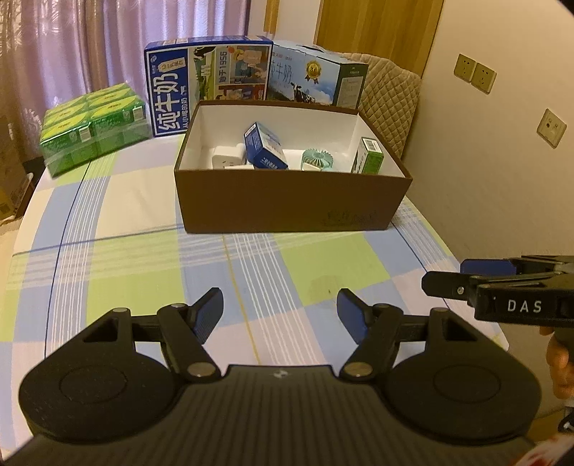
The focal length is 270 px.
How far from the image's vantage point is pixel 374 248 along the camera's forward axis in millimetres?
419

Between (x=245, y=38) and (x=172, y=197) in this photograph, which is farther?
(x=245, y=38)

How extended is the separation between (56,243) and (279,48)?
2.191ft

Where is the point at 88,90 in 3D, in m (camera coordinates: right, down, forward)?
(-1.063, -0.765, 1.043)

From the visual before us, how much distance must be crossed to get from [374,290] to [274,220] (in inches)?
7.08

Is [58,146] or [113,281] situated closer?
[113,281]

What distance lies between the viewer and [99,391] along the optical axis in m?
0.043

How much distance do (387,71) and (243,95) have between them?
521mm

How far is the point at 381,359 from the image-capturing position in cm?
6.4

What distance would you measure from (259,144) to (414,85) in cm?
72.8

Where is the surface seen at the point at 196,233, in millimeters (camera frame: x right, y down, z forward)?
(-130, 8, 399)

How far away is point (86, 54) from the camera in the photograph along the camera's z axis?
2.927 feet

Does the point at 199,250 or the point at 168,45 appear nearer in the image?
the point at 199,250

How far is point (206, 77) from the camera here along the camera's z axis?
1.653 feet

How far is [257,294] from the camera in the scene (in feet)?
1.126

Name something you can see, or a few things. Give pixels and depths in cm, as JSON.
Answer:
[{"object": "brown box", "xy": [287, 201], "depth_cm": 36.9}, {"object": "checked tablecloth", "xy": [144, 251], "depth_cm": 36.3}]

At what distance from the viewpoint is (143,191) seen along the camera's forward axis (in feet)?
1.460

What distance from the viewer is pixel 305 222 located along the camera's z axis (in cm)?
40.8
